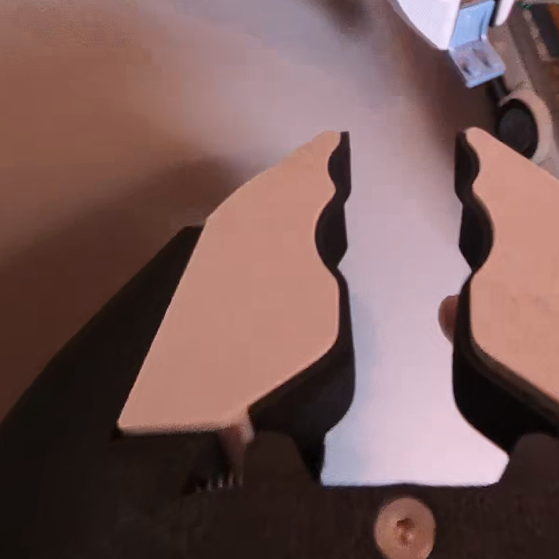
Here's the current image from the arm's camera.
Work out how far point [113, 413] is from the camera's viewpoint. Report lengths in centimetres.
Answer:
7.5 centimetres
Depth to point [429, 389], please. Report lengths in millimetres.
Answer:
174 millimetres
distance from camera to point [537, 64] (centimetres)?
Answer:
17.4 centimetres
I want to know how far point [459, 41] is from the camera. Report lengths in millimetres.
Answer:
152 millimetres
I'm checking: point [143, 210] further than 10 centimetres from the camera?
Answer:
Yes
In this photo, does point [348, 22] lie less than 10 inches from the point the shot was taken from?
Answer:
Yes
